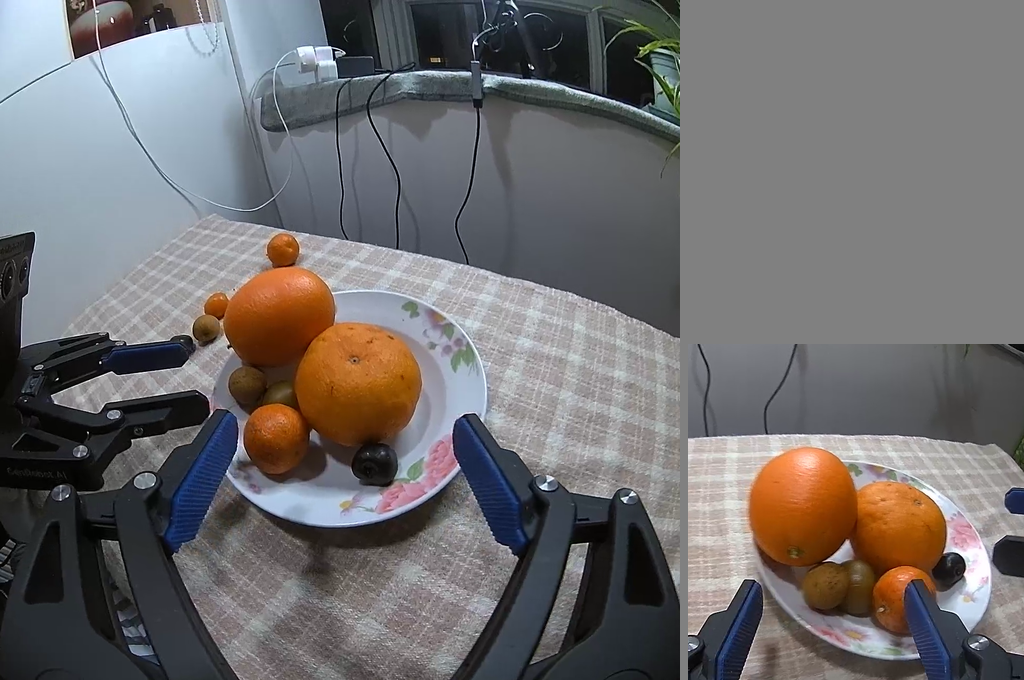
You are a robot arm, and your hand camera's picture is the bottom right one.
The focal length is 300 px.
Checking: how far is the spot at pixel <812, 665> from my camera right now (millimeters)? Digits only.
156
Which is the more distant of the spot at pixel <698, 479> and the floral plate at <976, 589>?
spot at pixel <698, 479>
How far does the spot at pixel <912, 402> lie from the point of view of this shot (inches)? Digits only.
23.2
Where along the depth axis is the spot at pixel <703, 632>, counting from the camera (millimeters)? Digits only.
79
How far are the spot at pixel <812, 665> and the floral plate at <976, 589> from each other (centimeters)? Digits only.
12.5
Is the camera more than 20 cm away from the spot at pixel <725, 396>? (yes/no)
Yes
